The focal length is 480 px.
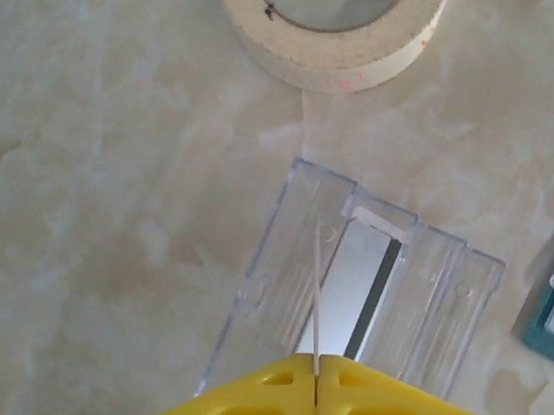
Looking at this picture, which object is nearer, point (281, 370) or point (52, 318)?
point (281, 370)

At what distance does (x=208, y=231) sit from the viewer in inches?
10.34

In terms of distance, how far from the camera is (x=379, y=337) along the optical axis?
24.3 cm

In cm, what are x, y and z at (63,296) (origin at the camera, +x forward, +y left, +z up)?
(27.3, 11.8, -4.9)

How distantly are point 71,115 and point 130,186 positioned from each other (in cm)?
5.5

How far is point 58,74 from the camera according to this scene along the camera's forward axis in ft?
0.930

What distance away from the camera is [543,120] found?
0.784ft

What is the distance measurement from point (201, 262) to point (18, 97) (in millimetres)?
145

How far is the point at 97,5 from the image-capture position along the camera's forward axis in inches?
11.15

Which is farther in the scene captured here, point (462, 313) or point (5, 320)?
point (5, 320)

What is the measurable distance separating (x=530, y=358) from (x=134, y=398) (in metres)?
0.209

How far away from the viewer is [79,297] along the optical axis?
27.1 cm

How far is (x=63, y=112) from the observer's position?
0.281 m

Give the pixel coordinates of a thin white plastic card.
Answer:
(317, 277)

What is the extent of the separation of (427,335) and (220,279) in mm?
112

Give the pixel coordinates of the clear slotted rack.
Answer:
(424, 289)

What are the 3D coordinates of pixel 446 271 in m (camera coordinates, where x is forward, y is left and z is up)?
(0.241, -0.088, -0.033)

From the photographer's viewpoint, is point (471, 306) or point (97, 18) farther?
point (97, 18)

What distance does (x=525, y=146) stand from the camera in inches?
9.43
